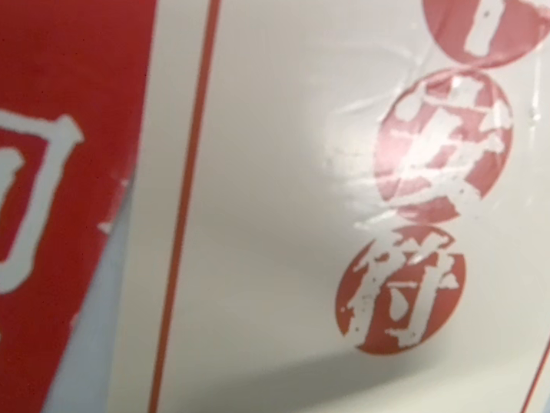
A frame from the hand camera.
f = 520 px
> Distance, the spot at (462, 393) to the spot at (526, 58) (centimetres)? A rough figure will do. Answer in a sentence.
The direct distance between the spot at (462, 393) and the spot at (526, 58) works out to 7cm.
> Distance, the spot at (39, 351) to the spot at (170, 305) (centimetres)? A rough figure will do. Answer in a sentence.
The direct distance between the spot at (39, 351) and the spot at (170, 305) works out to 2cm.
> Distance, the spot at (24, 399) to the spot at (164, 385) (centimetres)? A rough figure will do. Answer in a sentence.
The direct distance between the spot at (24, 399) and the spot at (164, 385) works out to 2cm.
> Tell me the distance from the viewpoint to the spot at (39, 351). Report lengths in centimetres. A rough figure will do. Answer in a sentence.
In camera coordinates, the spot at (39, 351) has a depth of 8cm.
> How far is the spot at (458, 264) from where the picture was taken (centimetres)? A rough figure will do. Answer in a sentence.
The spot at (458, 264) sits 10cm from the camera.
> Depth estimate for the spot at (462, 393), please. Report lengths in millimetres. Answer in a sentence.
The camera is separated from the spot at (462, 393) by 116mm.
